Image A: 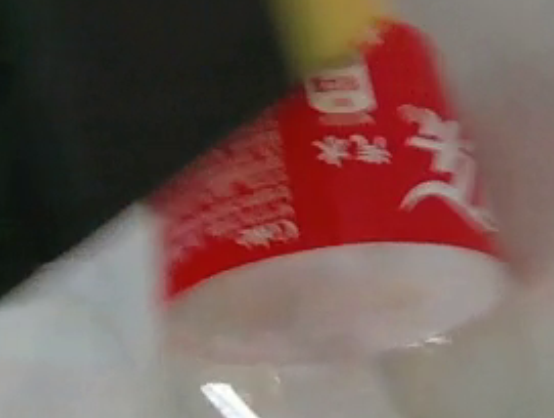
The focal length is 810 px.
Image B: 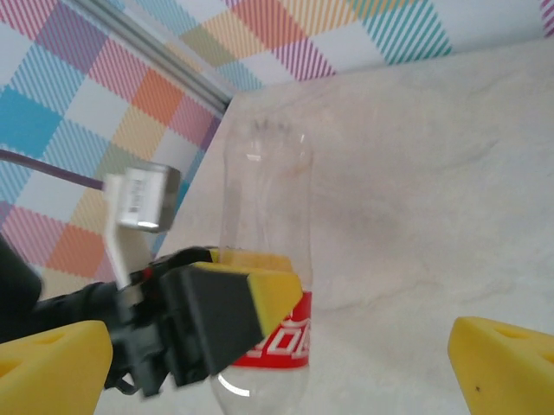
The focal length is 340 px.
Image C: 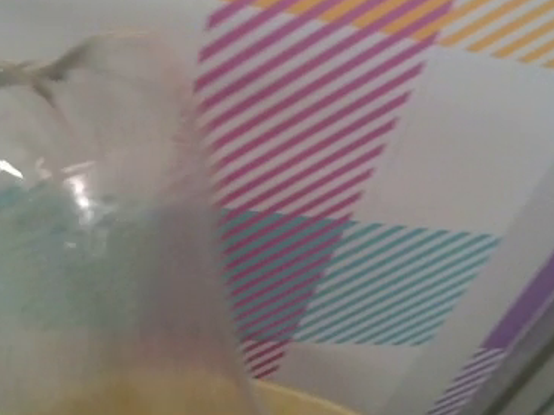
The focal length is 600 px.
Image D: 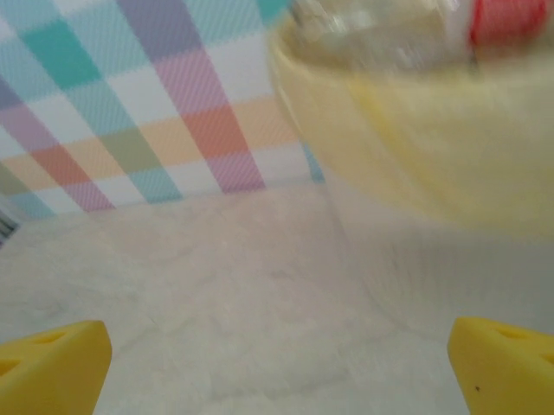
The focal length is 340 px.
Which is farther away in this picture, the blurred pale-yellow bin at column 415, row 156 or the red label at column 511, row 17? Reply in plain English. It's the red label.
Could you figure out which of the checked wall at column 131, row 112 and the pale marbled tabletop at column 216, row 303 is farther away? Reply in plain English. The checked wall lies farther out.
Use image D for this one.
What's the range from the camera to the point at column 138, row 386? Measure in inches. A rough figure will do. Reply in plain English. That's 16 inches.
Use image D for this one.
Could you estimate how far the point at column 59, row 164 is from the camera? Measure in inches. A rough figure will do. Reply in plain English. Approximately 26 inches.
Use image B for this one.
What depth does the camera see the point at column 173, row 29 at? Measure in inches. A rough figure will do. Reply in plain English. Roughly 24 inches from the viewpoint.
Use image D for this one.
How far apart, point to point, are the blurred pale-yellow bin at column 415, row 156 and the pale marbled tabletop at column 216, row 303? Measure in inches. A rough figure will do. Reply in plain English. Around 15 inches, point to point.
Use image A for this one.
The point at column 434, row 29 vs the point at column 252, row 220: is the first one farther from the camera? yes
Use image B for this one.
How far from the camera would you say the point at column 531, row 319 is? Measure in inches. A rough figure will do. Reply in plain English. About 10 inches.
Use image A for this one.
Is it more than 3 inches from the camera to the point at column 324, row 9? yes
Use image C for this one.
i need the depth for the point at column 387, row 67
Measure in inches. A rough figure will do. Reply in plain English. Somewhere near 9 inches.
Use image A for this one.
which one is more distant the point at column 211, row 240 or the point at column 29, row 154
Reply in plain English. The point at column 211, row 240 sits farther back.
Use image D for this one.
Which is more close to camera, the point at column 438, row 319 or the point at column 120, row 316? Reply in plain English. It's the point at column 438, row 319.
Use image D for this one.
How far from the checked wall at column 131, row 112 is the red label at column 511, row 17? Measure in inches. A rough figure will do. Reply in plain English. The distance is about 20 inches.
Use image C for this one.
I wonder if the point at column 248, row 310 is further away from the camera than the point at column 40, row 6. yes
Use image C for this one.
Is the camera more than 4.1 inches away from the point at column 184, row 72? yes
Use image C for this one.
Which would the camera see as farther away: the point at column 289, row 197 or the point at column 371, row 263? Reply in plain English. I think the point at column 371, row 263.
